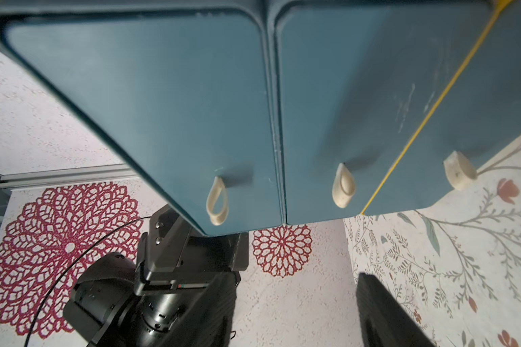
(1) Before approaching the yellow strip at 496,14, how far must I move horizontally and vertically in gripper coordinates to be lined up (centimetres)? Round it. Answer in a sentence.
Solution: The alignment correction needed for the yellow strip at 496,14 in the tool frame is 6 cm right and 9 cm up.
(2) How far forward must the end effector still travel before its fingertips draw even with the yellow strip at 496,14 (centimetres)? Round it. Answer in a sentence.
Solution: Projected onto the approach axis, the distance from the fingertips to the yellow strip at 496,14 comes to 2 cm.
